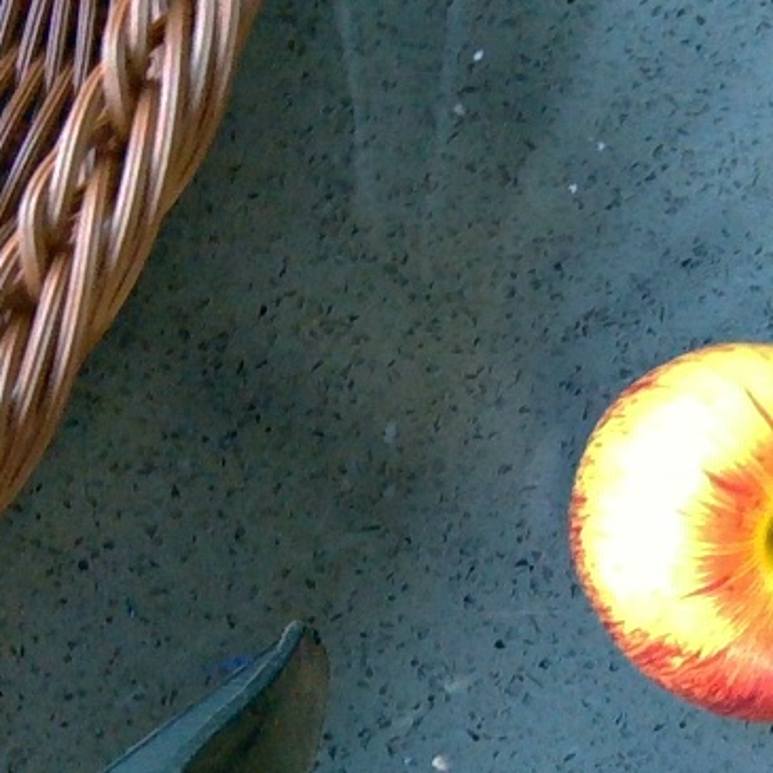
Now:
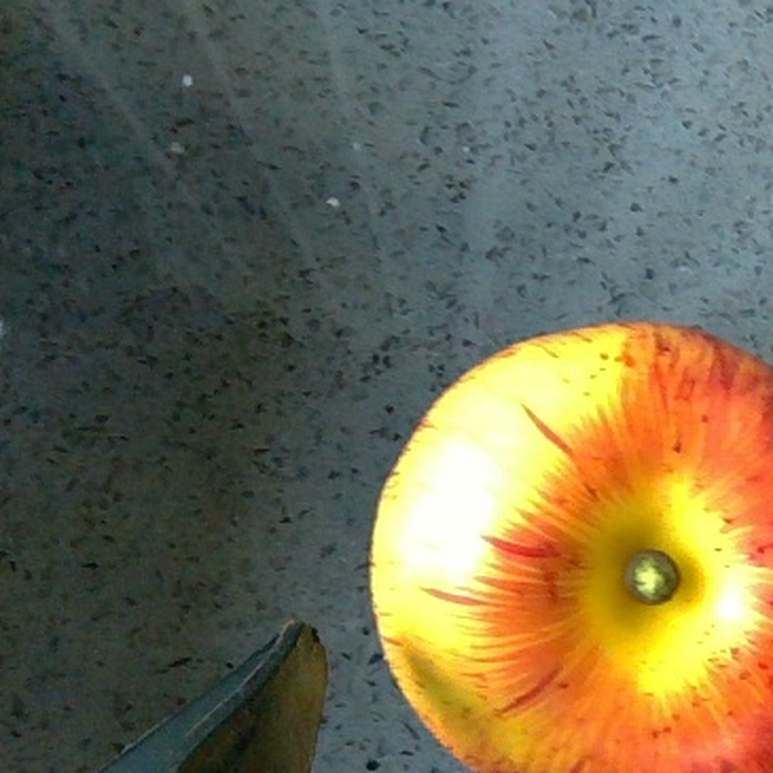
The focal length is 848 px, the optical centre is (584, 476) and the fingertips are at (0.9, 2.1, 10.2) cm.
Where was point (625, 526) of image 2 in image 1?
out of view
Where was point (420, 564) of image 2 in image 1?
[641, 480]
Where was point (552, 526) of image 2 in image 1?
[751, 474]
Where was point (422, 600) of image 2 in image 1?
[639, 505]
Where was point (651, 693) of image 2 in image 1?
out of view
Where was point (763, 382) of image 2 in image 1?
out of view
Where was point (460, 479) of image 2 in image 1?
[691, 428]
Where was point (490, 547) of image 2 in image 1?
[706, 478]
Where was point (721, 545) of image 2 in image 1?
out of view
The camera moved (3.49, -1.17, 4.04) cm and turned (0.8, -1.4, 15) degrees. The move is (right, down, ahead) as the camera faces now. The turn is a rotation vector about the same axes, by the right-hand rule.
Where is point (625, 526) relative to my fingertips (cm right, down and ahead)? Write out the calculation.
Same point in image 1: out of view, so can't triangulate
Depth by eye ≈ 10.5 cm
Right of the camera = (x - centre x) * depth / focal length = (625 - 584) * 10.5 / 848 = 0.5 cm
Down from the camera = (y - centre y) * depth / focal length = (526 - 476) * 10.5 / 848 = 0.6 cm
From the fingertips = (right, down, depth) - fingertips = (0.5, 0.6, 10.5) - (0.9, 2.1, 10.2) = (-0.4, -1.5, 0.3) cm
Between the fingers? maybe
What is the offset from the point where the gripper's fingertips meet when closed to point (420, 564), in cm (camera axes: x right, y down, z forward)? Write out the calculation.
Same point in image 1: (641, 480)
Lens distortion: small
Without the rotation = (641, 480) rotated by (-0.8, 1.4, -15) degrees = (662, 474)
Disparity in x = 662 - 420 = 242 px
Pixels from centre = 662 - 584 = 78 px
Depth = (focal length * move right - pixels from centre * move ahead) / disparity = (848 * 3.49 - 78 * 4.04) / 242 = (2959.52 - 315.12) / 242 = 2644.4 / 242 = 10.9 cm
Right of the camera = (x - centre x) * depth / focal length = (420 - 584) * 10.9 / 848 = -2.1 cm
Down from the camera = (y - centre y) * depth / focal length = (564 - 476) * 10.9 / 848 = 1.1 cm
From the fingertips = (right, down, depth) - fingertips = (-2.1, 1.1, 10.9) - (0.9, 2.1, 10.2) = (-3.0, -1.0, 0.7) cm
Between the fingers? maybe
